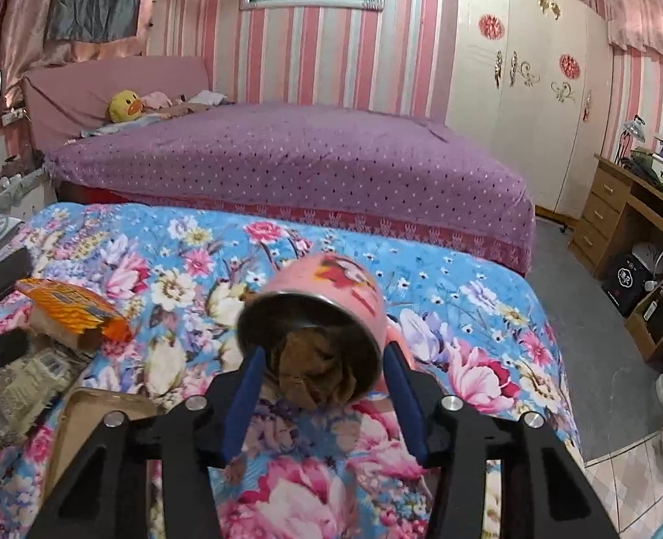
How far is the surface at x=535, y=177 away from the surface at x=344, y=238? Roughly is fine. Roughly 94 inches.
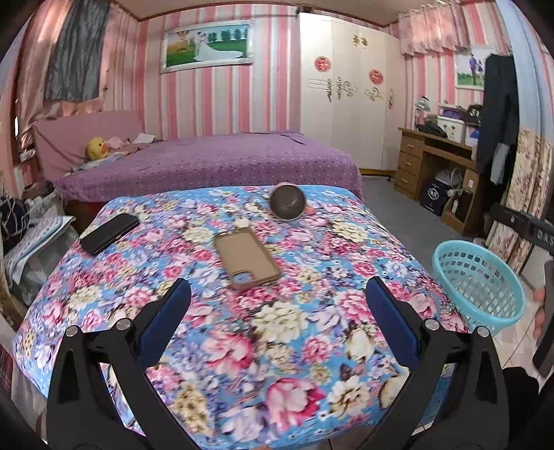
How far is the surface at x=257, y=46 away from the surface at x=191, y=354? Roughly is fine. Roughly 128 inches.
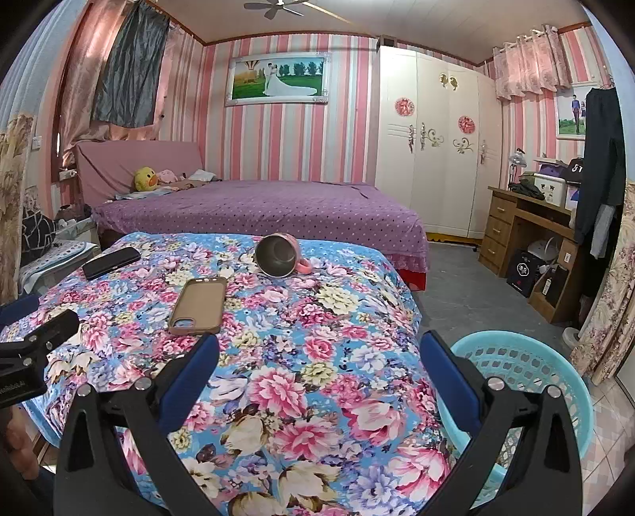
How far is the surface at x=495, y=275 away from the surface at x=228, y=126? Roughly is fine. Roughly 134 inches.
